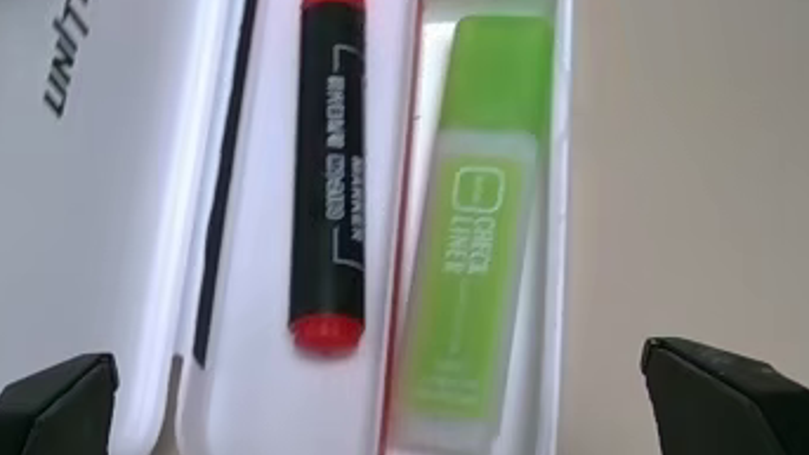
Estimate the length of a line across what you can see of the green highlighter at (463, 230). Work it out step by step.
Real span ≈ 2.5 cm
Endpoints: (420, 224), (527, 241)
Apparent span = √((527 - 420)² + (241 - 224)²) = 108 px
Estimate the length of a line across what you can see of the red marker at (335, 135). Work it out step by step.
Real span ≈ 1.6 cm
Endpoints: (298, 135), (362, 135)
Apparent span = 362 - 298 = 64 px
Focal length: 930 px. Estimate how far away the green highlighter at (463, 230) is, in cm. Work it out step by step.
Distance from the camera = focal length · real span / apparent span = 930 · 2.5 / 108 = 21.5 cm
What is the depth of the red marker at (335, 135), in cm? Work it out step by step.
Distance from the camera = focal length · real span / apparent span = 930 · 1.6 / 64 = 23.2 cm
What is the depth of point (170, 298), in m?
0.23
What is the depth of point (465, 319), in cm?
20.9
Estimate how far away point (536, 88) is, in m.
0.22
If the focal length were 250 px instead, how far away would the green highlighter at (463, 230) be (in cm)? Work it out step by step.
Distance from the camera = focal length · real span / apparent span = 250 · 2.5 / 108 = 5.8 cm
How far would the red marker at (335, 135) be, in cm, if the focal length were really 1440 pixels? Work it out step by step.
Distance from the camera = focal length · real span / apparent span = 1440 · 1.6 / 64 = 36.0 cm
